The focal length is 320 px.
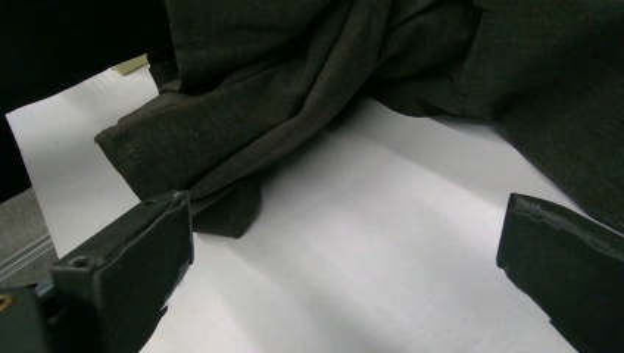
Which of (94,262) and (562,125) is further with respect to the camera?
(562,125)

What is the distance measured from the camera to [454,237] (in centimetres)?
17.5

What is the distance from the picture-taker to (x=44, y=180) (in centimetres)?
26.6

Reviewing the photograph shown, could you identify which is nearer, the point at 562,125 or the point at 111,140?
the point at 111,140

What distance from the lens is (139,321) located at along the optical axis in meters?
0.066

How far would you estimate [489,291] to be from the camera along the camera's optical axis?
0.504 feet

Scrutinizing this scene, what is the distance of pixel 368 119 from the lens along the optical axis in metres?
0.248

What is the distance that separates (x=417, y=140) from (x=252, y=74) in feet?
0.397

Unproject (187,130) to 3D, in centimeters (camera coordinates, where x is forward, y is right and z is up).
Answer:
(16.5, -6.4, 2.4)

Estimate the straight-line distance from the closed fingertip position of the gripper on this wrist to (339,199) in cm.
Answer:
9.4

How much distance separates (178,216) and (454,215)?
15.5 centimetres

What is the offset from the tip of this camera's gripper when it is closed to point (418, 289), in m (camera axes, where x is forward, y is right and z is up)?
(0.049, 0.045, -0.051)

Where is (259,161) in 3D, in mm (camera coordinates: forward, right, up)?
(186, -30, 9)

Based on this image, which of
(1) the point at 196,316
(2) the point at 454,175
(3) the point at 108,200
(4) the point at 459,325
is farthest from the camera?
(3) the point at 108,200

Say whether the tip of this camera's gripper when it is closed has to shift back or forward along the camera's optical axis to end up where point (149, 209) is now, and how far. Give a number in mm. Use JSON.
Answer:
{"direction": "back", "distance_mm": 36}

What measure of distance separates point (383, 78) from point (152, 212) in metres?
0.217

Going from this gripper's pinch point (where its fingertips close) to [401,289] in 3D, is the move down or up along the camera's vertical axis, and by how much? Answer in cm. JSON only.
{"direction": "down", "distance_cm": 5.1}

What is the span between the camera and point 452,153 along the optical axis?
0.696ft

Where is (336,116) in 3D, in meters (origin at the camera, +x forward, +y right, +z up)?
(0.257, 0.020, 0.048)

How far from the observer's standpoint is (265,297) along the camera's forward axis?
174 mm

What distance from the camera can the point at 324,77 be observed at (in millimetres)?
188

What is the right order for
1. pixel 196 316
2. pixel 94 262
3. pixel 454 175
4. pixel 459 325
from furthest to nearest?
pixel 454 175 > pixel 196 316 > pixel 459 325 > pixel 94 262

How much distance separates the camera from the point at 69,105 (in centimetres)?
34.0

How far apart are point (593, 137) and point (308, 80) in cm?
16.7

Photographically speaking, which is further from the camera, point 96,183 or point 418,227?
point 96,183

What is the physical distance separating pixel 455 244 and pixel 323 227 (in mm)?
75

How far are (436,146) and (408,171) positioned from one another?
2.9 centimetres
